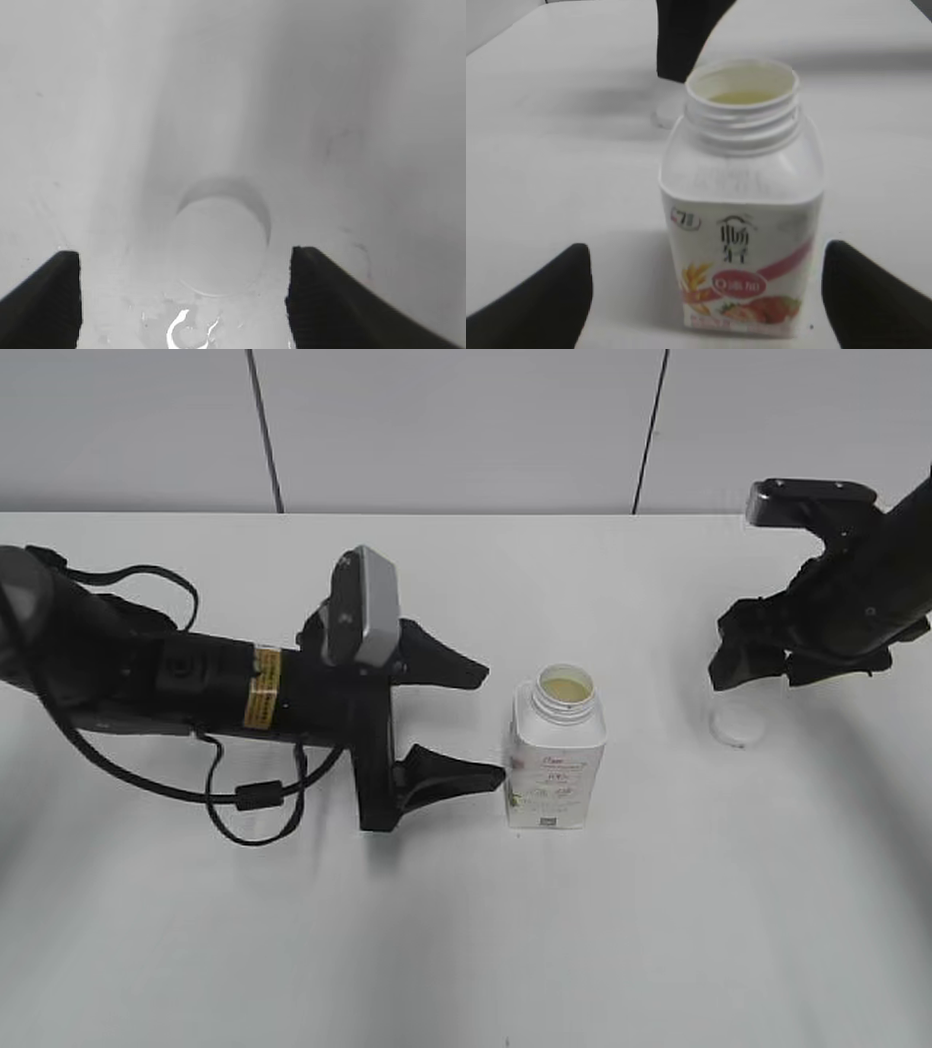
jaw tips to the cap @ (220, 245) forward along the tool axis (millimeters) = 46
